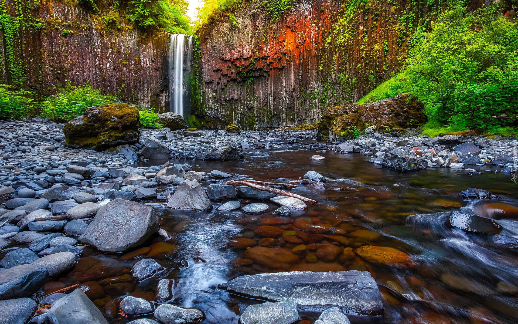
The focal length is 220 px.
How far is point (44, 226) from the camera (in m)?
2.197
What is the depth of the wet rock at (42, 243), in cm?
190.0
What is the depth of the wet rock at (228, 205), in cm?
293.0
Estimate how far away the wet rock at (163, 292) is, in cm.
140.7
